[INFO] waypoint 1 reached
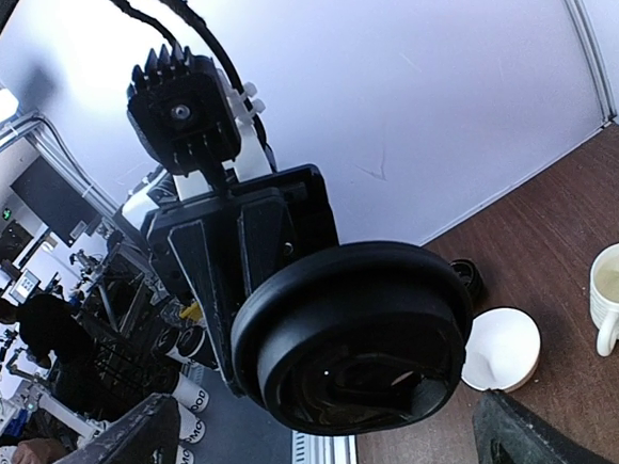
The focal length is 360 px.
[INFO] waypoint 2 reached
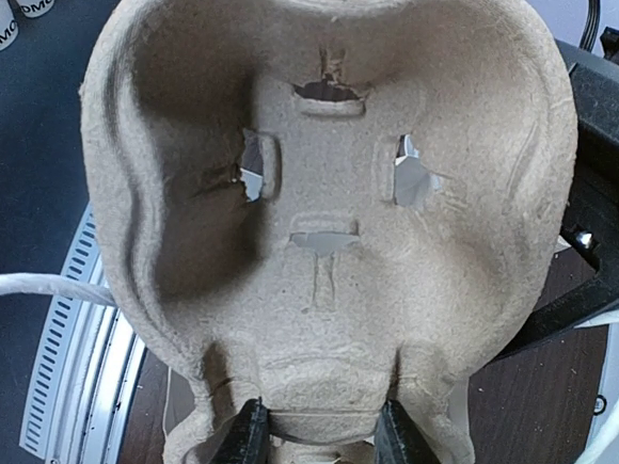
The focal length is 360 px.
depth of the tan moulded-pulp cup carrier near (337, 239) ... 0.110 m
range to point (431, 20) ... 0.063 m
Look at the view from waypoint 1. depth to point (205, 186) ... 0.186 m
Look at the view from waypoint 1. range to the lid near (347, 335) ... 0.101 m
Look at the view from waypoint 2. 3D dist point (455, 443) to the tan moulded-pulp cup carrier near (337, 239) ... 0.074 m
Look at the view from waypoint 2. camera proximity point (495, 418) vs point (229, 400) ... point (229, 400)
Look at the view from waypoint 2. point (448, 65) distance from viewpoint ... 0.074 m
